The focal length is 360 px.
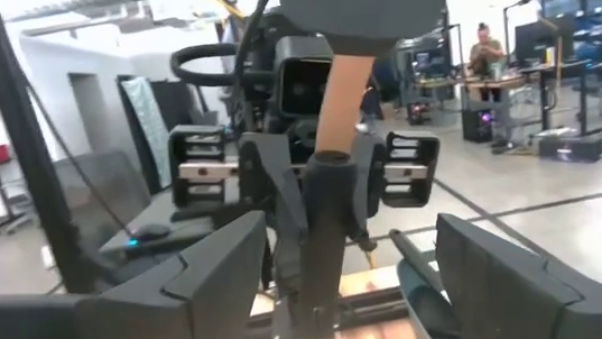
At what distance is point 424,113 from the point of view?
658.1 centimetres

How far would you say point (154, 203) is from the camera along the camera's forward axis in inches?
57.78

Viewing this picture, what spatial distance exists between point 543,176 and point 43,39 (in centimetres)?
629.0

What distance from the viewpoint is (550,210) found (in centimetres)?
276.0

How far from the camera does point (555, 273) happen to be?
0.220ft

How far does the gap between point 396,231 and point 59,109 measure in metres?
5.647

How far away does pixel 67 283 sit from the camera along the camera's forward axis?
62.1 centimetres

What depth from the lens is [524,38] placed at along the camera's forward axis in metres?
4.281

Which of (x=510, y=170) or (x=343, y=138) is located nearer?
(x=343, y=138)

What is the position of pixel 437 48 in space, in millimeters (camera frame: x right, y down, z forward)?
(2310, -2033, 5969)

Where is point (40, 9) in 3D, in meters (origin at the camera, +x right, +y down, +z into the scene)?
(-3.266, -2.013, 4.693)

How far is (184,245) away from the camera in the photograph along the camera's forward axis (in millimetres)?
1125

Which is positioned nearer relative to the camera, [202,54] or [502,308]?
[502,308]

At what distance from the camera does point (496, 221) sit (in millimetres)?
2791

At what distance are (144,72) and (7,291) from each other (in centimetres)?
337.9

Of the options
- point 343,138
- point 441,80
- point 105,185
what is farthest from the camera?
point 441,80

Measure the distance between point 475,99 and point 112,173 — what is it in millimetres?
4926

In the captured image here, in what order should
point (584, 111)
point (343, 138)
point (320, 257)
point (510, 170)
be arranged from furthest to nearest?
point (584, 111) > point (510, 170) > point (320, 257) > point (343, 138)

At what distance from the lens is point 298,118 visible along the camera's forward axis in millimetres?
253

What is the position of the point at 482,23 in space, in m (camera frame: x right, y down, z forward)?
(2.802, -2.256, 5.396)

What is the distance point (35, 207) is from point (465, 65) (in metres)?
5.909

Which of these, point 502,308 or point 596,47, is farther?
point 596,47

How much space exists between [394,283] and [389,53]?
0.701 m
